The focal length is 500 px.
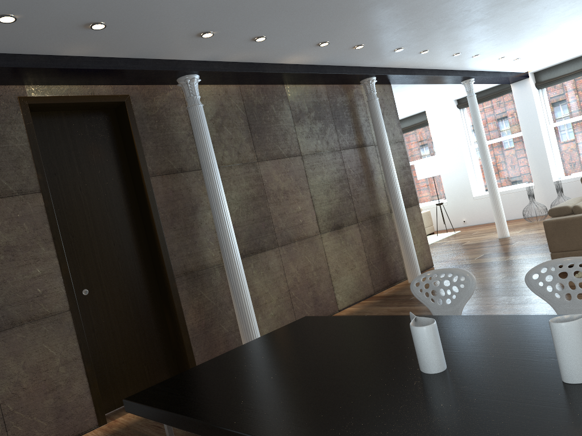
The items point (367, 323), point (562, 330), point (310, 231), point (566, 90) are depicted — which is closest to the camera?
point (562, 330)

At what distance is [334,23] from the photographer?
4.75 metres

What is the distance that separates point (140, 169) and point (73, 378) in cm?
193

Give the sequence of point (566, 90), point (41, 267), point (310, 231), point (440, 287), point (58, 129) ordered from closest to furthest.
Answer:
point (440, 287) < point (41, 267) < point (58, 129) < point (310, 231) < point (566, 90)

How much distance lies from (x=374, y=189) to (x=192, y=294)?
3.27 meters

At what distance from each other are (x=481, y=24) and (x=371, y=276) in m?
3.40

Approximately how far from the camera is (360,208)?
6.84 metres

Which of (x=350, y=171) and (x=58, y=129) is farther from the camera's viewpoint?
(x=350, y=171)

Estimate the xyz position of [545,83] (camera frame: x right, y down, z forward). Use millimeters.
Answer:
(5273, -2787, 10449)

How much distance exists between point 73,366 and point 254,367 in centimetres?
250

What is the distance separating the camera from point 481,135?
8974 millimetres

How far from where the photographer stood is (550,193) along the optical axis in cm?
1058

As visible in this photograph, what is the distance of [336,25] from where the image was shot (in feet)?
15.8

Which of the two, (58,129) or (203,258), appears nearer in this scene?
(58,129)

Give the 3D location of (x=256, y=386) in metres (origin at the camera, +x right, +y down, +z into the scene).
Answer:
(-0.14, 0.67, 2.01)

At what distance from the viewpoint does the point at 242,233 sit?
5461 mm

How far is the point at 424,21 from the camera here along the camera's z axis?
5.35m

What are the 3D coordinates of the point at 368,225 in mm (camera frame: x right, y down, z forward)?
(1055, 97, 6907)

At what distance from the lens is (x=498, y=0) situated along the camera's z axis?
523 cm

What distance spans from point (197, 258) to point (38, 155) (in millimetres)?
1711

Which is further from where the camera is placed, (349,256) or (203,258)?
(349,256)

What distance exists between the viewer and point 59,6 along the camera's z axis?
3.22m

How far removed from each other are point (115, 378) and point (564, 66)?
1017 centimetres
